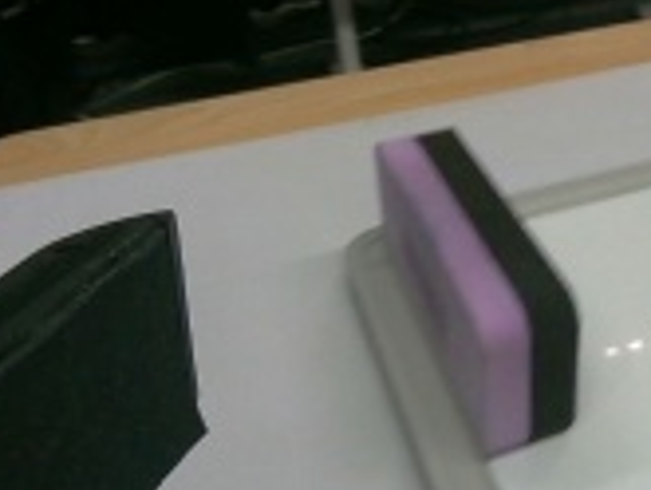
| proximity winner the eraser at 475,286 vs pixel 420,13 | eraser at 475,286 |
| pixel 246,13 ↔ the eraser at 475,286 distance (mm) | 1557 |
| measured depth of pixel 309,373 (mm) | 293 |
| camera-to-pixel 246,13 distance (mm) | 1699 |
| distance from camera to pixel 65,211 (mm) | 400 |
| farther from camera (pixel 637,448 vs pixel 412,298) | pixel 412,298 |
